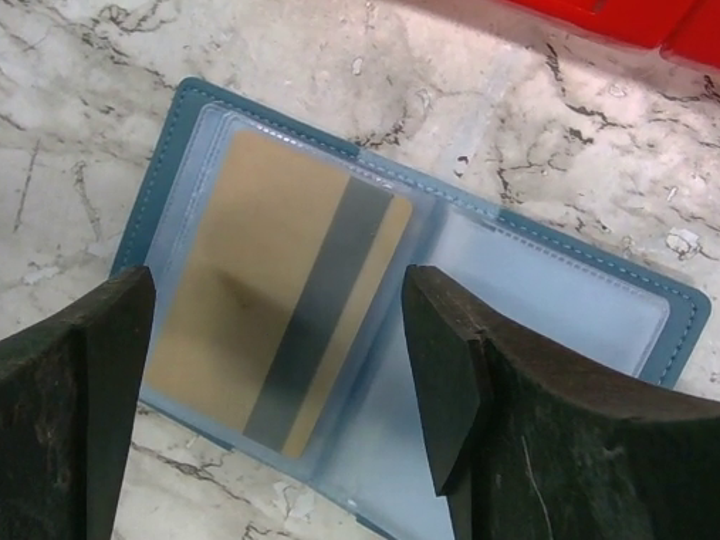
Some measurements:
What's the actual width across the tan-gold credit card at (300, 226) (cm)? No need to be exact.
Approximately 5cm
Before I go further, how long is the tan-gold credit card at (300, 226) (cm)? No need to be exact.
Approximately 8cm
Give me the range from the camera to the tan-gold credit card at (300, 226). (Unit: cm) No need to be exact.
Approximately 17cm
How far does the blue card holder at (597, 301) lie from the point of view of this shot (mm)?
Approximately 164mm
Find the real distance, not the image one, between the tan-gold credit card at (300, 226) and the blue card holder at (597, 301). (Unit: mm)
Approximately 83mm
